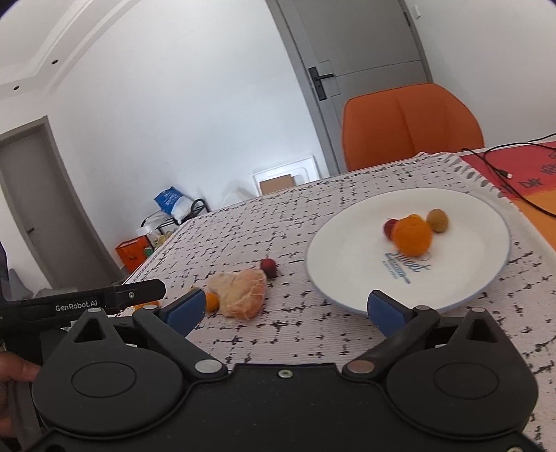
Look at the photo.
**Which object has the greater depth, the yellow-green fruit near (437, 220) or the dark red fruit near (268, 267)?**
The dark red fruit.

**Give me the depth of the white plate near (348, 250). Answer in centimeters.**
28.5 centimeters.

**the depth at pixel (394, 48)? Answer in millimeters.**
1263 millimeters.

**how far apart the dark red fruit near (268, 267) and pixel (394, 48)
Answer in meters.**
1.703 meters.

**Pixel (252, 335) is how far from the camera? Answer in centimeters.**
23.8 centimeters.

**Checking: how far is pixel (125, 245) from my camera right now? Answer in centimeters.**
226.0 centimeters.

